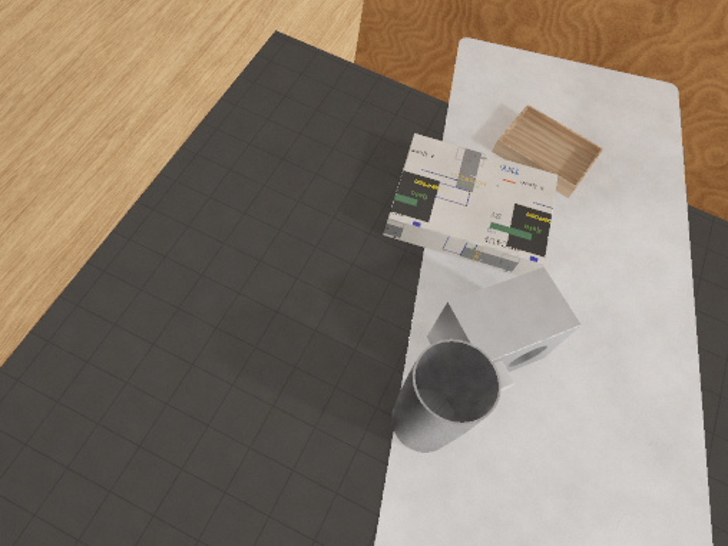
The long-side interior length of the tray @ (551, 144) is 3 in.
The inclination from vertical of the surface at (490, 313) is 90°.
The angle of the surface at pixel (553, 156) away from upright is 90°.
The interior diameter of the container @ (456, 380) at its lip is 2 in.
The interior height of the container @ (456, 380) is 3 in.
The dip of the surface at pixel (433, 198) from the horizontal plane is 0°.
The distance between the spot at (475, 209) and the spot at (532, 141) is 5 in.
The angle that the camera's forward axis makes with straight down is 30°.
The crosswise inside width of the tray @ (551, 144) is 2 in.
